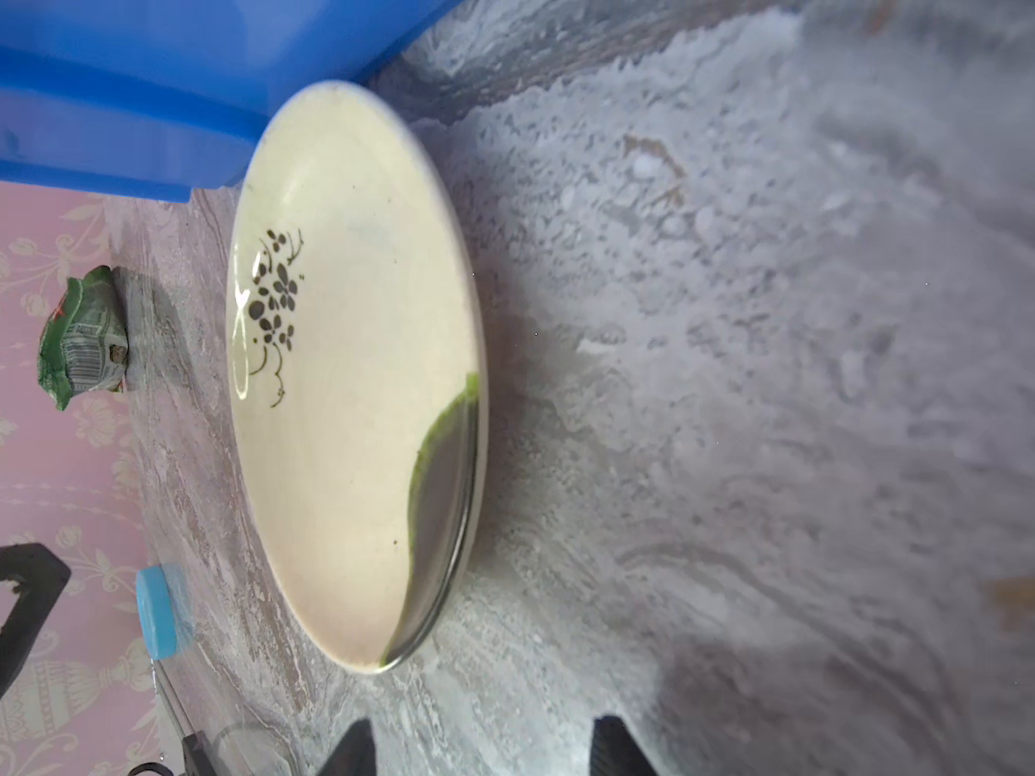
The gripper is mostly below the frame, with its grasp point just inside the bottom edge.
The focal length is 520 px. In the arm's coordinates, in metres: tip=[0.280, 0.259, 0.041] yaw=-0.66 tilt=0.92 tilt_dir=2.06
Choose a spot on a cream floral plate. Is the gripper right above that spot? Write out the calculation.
Cream floral plate: pixel (350, 303)
Where the gripper would land: (575, 689)
Offset right in the image ~ -0.084 m
Offset up in the image ~ 0.083 m
Image right, in the arm's axes = (cos(yaw), sin(yaw)) = (cos(-0.66), sin(-0.66)) = (0.790, -0.613)
Image up, in the arm's axes = (-sin(yaw), cos(yaw)) = (0.613, 0.790)
Move = offset right * image right + offset up * image up = -0.084 * (0.790, -0.613) + 0.083 * (0.613, 0.790) = (-0.015, 0.117) m
Goal = tip + move = (0.280, 0.259) + (-0.015, 0.117) = (0.265, 0.376) m
Distance to move = sqrt((-0.015)**2 + 0.117**2) = 0.118 m
Lined up (within 0.02 m)? 0.118 >= 0.02, so no
